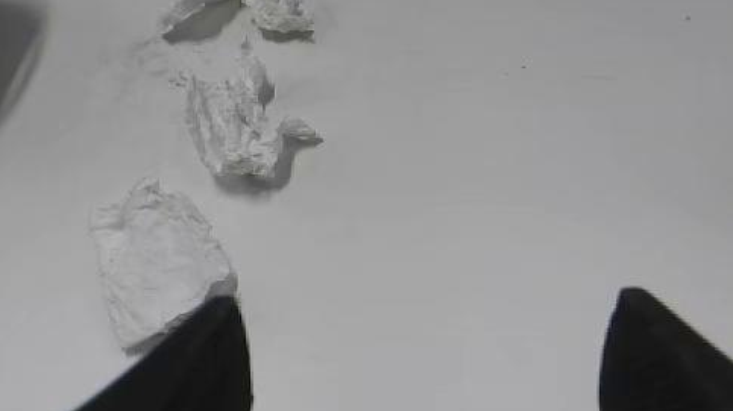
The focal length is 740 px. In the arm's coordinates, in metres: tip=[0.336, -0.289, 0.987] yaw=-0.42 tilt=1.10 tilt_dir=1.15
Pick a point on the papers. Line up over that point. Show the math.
Papers: pixel (232, 117)
Spot straight below the gripper: below the image
Offset right in the image ~ -0.103 m
Offset up in the image ~ 0.234 m
Image right, in the arm's axes = (cos(yaw), sin(yaw)) = (cos(-0.42), sin(-0.42)) = (0.913, -0.408)
Image up, in the arm's axes = (-sin(yaw), cos(yaw)) = (0.408, 0.913)
Move = offset right * image right + offset up * image up = -0.103 * (0.913, -0.408) + 0.234 * (0.408, 0.913) = (0.001, 0.256) m
New position = tip + move = (0.336, -0.289) + (0.001, 0.256) = (0.337, -0.033) m
Length of the move = sqrt(0.001**2 + 0.256**2) = 0.256 m
Lined up to begin with (within 0.02 m)? 0.256 >= 0.02, so no
